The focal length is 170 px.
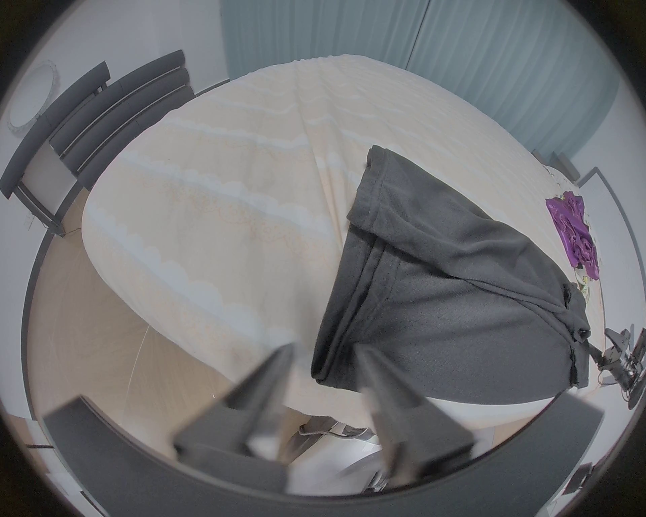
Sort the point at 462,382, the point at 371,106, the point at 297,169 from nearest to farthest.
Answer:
the point at 462,382, the point at 297,169, the point at 371,106

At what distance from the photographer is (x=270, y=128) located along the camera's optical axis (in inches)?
6.32

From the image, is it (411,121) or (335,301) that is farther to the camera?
(411,121)

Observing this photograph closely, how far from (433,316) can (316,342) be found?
0.076 m

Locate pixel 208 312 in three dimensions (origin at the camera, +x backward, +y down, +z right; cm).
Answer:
(-9.0, 3.2, -6.7)

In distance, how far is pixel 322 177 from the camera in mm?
137

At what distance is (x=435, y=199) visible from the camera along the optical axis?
0.133 m

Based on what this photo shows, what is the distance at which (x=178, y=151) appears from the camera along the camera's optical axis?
135 mm

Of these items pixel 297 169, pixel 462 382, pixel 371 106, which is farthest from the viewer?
pixel 371 106

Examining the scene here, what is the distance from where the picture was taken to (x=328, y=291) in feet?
0.333

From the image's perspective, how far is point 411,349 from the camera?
0.292ft

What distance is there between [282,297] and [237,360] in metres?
0.047

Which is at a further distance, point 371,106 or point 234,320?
point 371,106

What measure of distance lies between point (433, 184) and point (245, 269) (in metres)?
0.173

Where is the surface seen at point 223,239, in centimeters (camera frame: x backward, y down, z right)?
(-10.5, -1.2, -6.5)

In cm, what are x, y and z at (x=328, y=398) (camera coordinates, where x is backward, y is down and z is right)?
(-8.6, 8.2, 0.4)

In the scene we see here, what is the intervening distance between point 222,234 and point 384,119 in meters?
0.264

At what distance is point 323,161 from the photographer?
0.145m

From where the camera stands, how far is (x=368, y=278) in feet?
0.336

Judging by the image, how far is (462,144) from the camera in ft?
0.755

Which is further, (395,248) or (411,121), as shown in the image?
(411,121)

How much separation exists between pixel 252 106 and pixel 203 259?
224 mm

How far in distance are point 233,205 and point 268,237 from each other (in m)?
0.040
